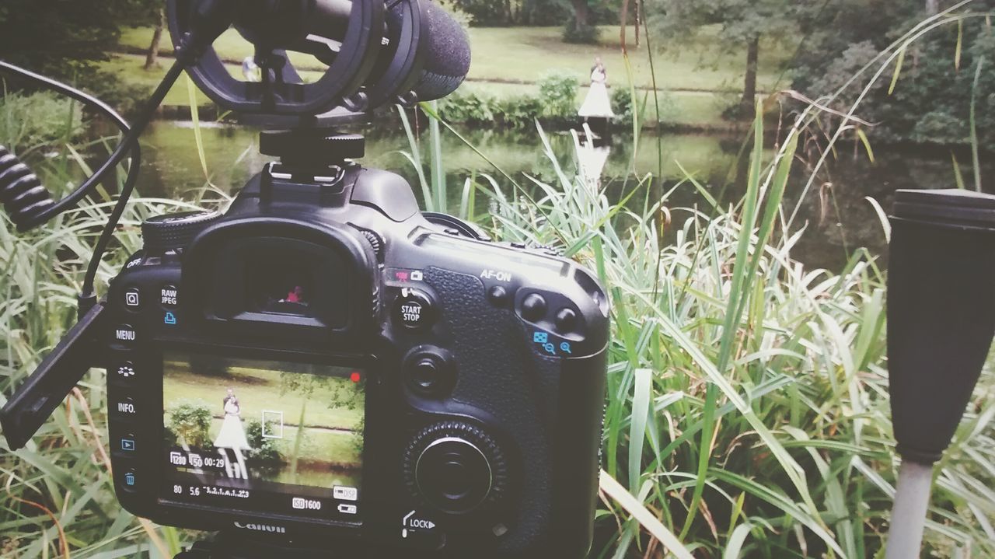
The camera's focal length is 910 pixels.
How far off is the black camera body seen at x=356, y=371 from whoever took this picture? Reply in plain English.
Seen from the camera, the black camera body seen at x=356, y=371 lies at a depth of 261 mm.
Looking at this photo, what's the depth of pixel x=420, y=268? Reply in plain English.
The camera's distance to pixel x=420, y=268 comes out to 263 mm.
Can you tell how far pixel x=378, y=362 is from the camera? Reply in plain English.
From where the picture was taken, pixel x=378, y=362 is about 261 mm away.
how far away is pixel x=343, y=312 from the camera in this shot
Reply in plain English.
The range from the camera to pixel x=343, y=312 is 256 mm.
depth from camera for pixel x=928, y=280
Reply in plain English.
From the viewpoint of this photo, pixel x=928, y=280 is 240 mm away.
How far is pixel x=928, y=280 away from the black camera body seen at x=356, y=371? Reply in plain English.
The distance separating pixel x=928, y=280 and the black camera body seen at x=356, y=371 is roughly 158 mm.
